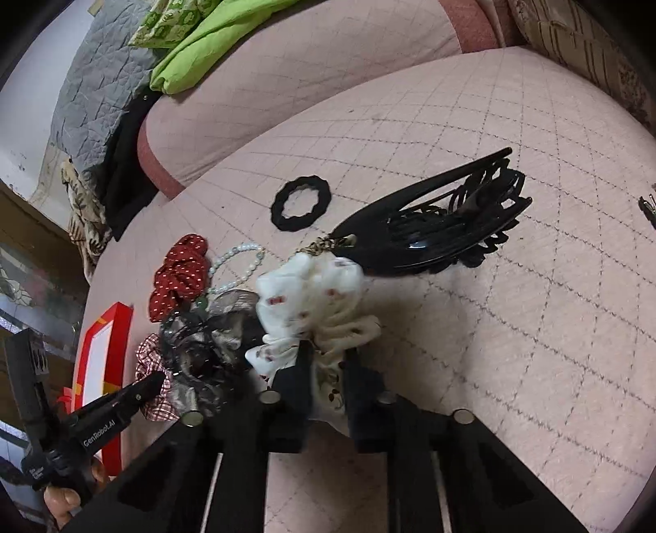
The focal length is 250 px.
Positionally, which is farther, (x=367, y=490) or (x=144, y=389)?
(x=144, y=389)

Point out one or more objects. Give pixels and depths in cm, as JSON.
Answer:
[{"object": "white scrunchie", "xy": [312, 303], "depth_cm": 11.5}, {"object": "grey scrunchie", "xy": [209, 349], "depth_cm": 13.4}]

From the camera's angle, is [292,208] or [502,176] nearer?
[502,176]

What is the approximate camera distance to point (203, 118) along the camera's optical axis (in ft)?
1.161

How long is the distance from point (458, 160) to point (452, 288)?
10.1cm

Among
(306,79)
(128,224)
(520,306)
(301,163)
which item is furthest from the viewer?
(128,224)

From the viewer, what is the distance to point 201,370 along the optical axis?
0.421 ft

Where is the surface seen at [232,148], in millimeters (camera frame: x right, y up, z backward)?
(-174, 260, -411)

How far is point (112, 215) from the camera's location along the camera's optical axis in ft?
1.822

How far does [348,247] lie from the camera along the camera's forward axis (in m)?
0.141

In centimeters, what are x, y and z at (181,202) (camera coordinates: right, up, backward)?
(-26.6, 15.3, -40.2)

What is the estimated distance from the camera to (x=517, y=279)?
0.340ft

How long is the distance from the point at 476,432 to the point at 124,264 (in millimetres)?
649

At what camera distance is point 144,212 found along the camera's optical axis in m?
0.519

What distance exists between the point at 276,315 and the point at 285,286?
0.045 ft

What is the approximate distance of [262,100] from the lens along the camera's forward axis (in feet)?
1.111

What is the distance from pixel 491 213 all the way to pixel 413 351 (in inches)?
3.04

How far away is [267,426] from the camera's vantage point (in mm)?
67
